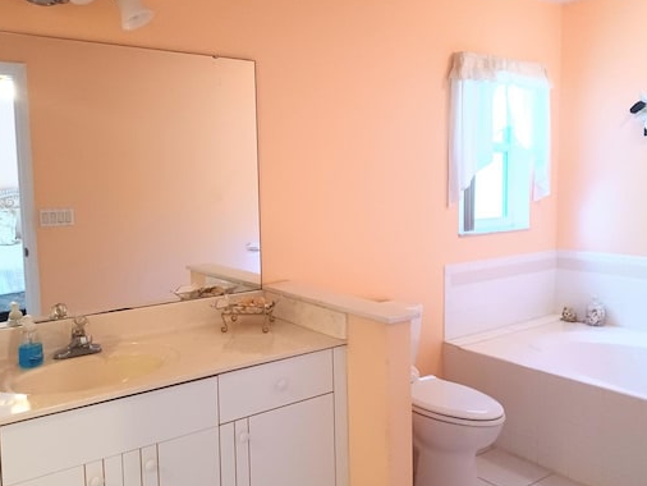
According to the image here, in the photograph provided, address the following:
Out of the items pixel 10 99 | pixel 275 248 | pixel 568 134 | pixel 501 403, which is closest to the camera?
pixel 10 99

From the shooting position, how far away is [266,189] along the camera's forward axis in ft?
7.62

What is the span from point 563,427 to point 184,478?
6.05 ft

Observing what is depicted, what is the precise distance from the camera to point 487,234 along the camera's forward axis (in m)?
3.25

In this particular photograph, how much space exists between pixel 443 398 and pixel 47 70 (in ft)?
6.36

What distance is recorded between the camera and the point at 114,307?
78.1 inches

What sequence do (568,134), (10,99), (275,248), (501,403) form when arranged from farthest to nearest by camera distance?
(568,134) > (501,403) > (275,248) > (10,99)

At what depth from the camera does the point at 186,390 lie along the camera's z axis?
1.60 metres

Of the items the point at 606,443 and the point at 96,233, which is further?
the point at 606,443

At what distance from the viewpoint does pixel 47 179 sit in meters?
1.83

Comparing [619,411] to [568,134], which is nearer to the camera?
[619,411]

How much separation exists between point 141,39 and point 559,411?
242 centimetres

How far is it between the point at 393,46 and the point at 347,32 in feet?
0.94

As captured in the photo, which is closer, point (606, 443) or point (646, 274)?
point (606, 443)

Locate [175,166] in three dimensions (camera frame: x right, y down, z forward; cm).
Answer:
(-57, -29, 211)

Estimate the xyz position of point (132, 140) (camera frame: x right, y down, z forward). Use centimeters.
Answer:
(-69, -37, 199)

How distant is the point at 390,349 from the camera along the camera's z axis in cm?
184

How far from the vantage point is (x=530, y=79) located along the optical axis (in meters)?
3.25

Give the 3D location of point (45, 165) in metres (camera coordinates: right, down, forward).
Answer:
(-0.93, -0.26, 1.82)

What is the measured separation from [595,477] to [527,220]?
1473 mm

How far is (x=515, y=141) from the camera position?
3.34m

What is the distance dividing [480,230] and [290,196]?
137 centimetres

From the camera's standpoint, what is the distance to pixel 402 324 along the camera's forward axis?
186cm
